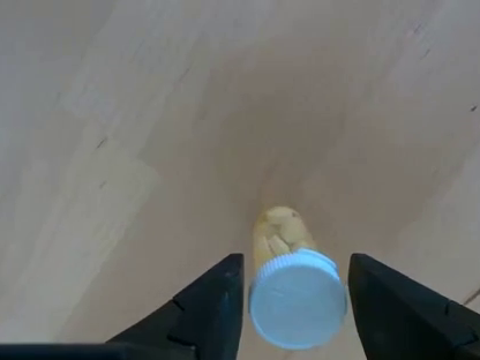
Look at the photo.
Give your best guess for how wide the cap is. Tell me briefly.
Probably around 1.0 in.
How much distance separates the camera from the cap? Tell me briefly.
It's roughly 3.9 in from the lens.
